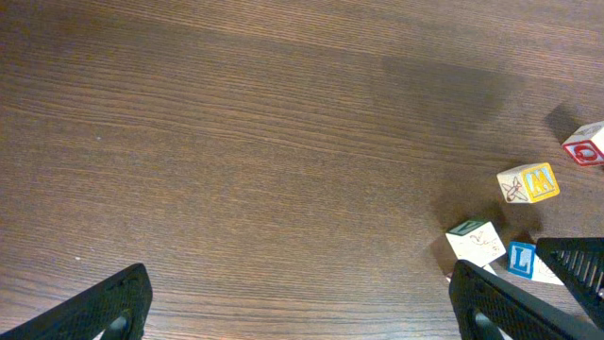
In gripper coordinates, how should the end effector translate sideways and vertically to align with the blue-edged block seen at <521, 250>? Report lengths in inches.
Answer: Right 7.8 in, then down 4.5 in
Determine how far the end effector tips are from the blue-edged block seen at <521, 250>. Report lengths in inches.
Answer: About 10.7 in
